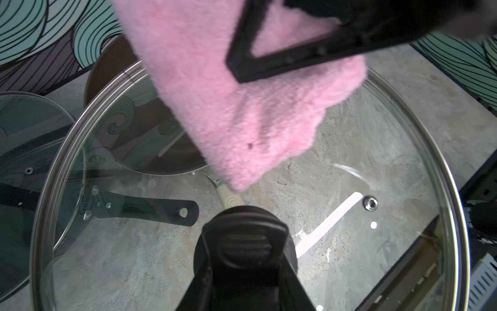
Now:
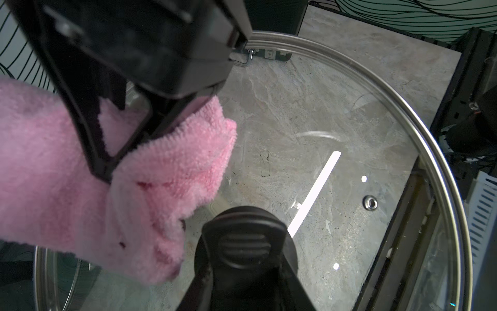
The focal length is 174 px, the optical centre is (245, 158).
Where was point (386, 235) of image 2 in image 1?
[380, 282]
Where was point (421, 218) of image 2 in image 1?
[418, 278]
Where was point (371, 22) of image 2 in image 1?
[434, 63]
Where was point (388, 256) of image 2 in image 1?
[376, 302]
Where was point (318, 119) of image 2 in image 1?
[350, 145]
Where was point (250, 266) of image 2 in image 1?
moved
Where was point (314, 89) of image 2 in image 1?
[356, 113]
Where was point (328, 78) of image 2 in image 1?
[372, 106]
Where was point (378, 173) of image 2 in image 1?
[392, 221]
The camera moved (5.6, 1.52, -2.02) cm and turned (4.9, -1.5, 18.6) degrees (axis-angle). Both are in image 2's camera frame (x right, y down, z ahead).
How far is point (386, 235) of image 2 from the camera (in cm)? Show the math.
In image 1: (380, 282)
Lens distortion: small, but non-square pixels can throw off triangulation
Depth ≈ 30.3 cm
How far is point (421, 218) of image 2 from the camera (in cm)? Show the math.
In image 1: (418, 278)
Lens distortion: small, but non-square pixels can throw off triangulation
Depth ≈ 30.4 cm
